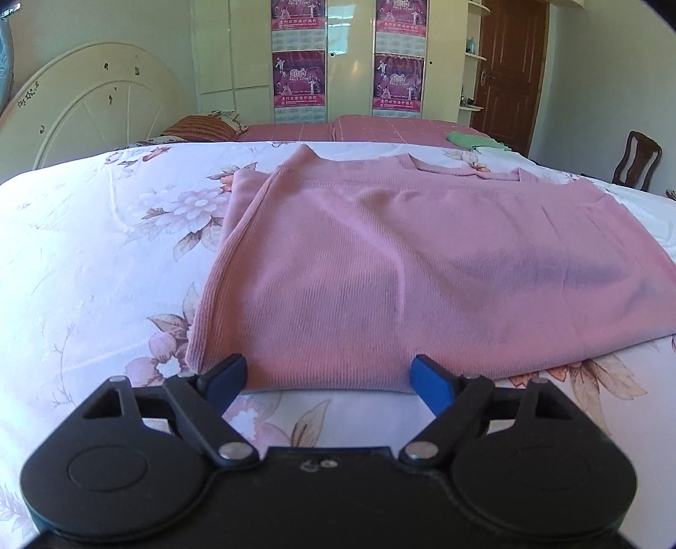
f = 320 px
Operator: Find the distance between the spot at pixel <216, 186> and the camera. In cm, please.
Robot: 30.6 centimeters, roughly.
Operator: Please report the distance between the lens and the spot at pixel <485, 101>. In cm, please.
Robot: Close to 236.1 centimeters.
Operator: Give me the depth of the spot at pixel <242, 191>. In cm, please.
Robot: I'd say 27.2 centimeters.
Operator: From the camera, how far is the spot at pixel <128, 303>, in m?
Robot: Estimated at 0.180 meters.
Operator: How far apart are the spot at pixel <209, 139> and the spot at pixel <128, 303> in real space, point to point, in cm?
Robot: Straight line: 141.5 centimeters.
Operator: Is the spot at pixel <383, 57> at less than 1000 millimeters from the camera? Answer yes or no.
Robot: No.
